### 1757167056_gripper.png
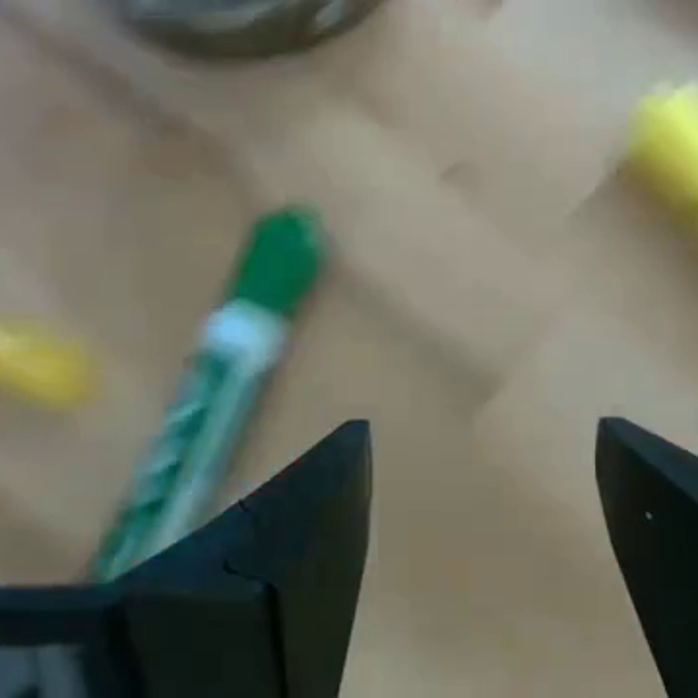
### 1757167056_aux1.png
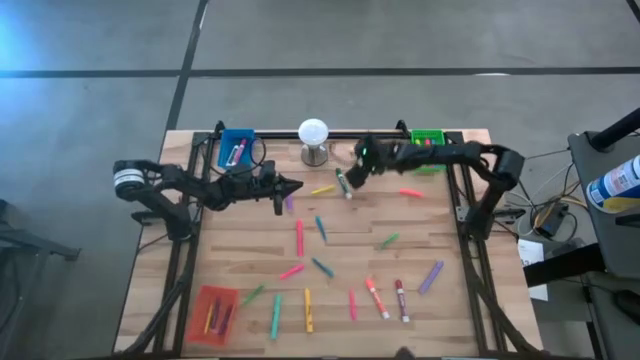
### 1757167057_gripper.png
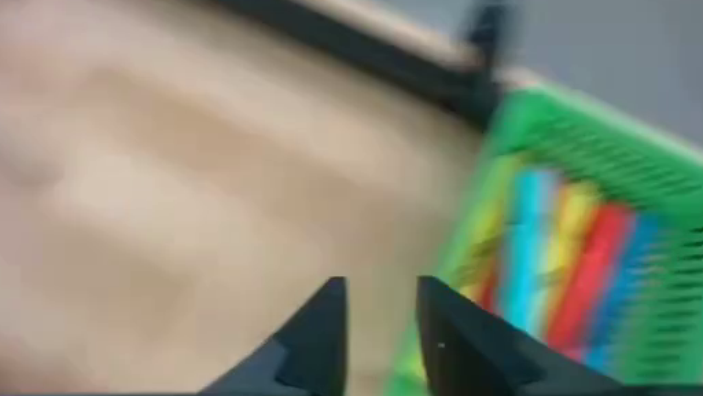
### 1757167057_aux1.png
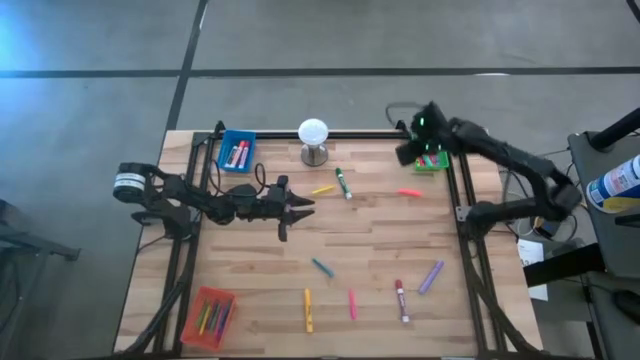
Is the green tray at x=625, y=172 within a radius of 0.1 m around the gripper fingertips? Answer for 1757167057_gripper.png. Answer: no
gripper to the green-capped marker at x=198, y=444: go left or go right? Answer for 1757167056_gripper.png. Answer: left
